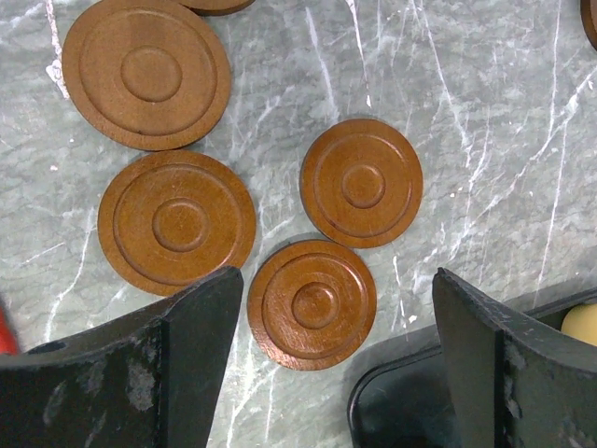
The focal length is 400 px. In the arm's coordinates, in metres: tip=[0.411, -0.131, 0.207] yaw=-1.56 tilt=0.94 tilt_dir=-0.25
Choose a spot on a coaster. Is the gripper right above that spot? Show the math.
Coaster: at (175, 217)
Going straight down, the gripper lands at: (267, 248)
Gap right in the picture ≈ -0.069 m
Gap up in the picture ≈ 0.025 m
Picture right, in the arm's axes = (cos(yaw), sin(yaw)) = (cos(-1.56), sin(-1.56)) = (0.011, -1.000)
Picture up, in the arm's axes = (-sin(yaw), cos(yaw)) = (1.000, 0.011)
Move = gap right × picture right + gap up × picture up = -0.069 × (0.011, -1.000) + 0.025 × (1.000, 0.011) = (0.024, 0.069) m
New position = tip + move = (0.411, -0.131) + (0.024, 0.069) = (0.435, -0.062) m
Length of the move = √(0.024² + 0.069²) = 0.073 m
Lined up (within 0.02 m)? 0.073 ≥ 0.02, so no
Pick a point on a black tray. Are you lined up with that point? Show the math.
Black tray: at (400, 410)
Going straight down, the gripper lands at: (267, 248)
Gap right in the picture ≈ 0.124 m
Gap up in the picture ≈ -0.152 m
Picture right, in the arm's axes = (cos(yaw), sin(yaw)) = (cos(-1.56), sin(-1.56)) = (0.011, -1.000)
Picture up, in the arm's axes = (-sin(yaw), cos(yaw)) = (1.000, 0.011)
Move = gap right × picture right + gap up × picture up = 0.124 × (0.011, -1.000) + (-0.152) × (1.000, 0.011) = (-0.151, -0.126) m
New position = tip + move = (0.411, -0.131) + (-0.151, -0.126) = (0.260, -0.257) m
Length of the move = √((-0.151)² + (-0.126)²) = 0.197 m
Lined up (within 0.02 m)? 0.197 ≥ 0.02, so no
